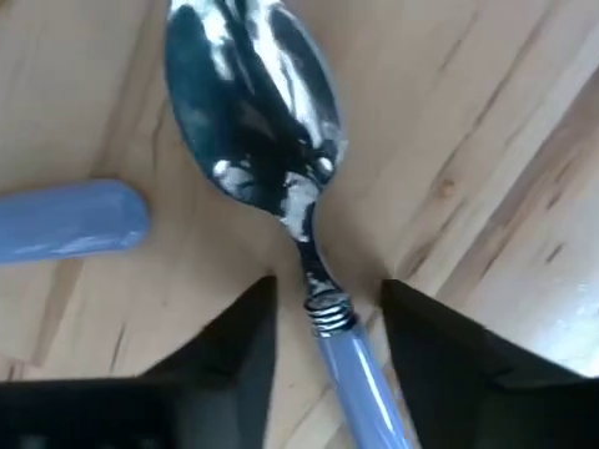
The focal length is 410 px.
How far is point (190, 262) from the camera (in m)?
0.097
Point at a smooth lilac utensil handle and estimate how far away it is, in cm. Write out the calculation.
Pixel: (82, 218)
Edge pixels: (14, 195), (24, 259)
Size in the image = sqrt((24 - 14)^2 + (259 - 195)^2) = 65 px
Real size: about 1.5 cm
Distance from the camera = focal length * real size / size in the image = 410 * 1.5 / 65 = 9.5 cm
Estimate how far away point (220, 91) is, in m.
0.078
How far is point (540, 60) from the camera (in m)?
0.084
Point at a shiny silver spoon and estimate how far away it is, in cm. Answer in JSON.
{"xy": [248, 82], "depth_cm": 7.7}
